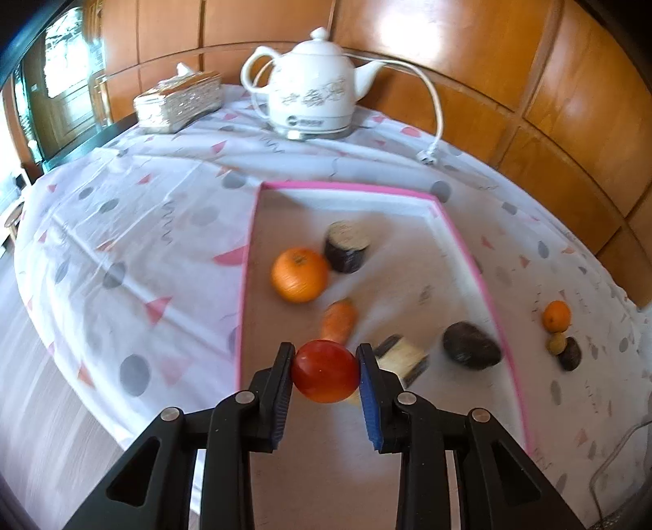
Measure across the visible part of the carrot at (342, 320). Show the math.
Actual size ≈ 2.2 cm
Opposite edges: (323, 315), (355, 324)
Size in pixels = √((355 − 323)² + (324 − 315)²) = 33 px
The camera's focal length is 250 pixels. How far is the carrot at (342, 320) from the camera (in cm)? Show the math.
Depth = focal length × actual size / size in pixels = 250 × 2.2 / 33 = 16.7 cm
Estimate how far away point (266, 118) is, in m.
0.392
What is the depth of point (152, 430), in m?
0.052
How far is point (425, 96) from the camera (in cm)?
34.6
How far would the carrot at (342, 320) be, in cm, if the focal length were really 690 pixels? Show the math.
Depth = focal length × actual size / size in pixels = 690 × 2.2 / 33 = 46.0 cm
